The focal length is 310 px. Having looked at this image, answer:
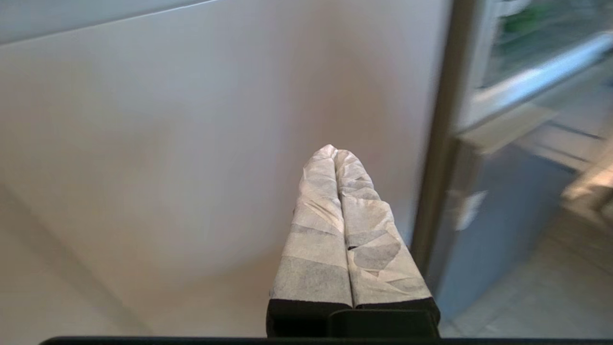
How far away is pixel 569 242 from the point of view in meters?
1.19

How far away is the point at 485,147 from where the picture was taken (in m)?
0.52

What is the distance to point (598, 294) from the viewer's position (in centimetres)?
104.1

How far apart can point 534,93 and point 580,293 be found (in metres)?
0.86

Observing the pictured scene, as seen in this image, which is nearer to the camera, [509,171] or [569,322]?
[509,171]

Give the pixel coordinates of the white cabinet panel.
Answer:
(167,167)

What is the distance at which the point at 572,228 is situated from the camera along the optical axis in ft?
4.04

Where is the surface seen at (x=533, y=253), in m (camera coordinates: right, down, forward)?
(0.869, 0.292, 1.173)

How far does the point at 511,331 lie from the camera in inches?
38.91

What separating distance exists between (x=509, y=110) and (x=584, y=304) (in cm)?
89.2

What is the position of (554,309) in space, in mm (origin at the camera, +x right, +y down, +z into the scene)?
(828, 441, 1024)

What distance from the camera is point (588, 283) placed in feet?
3.51

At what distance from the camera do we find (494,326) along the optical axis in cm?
100.6

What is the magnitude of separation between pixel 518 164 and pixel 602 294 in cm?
85.3

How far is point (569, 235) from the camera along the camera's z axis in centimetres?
121.2

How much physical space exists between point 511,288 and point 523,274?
0.08 metres
